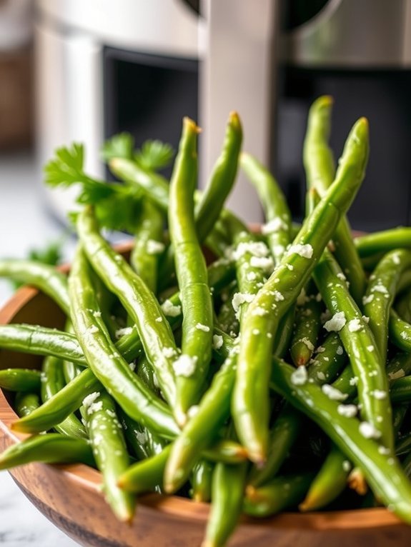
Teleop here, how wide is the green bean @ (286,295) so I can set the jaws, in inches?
0.4 in
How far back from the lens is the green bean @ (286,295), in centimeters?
38.3 cm
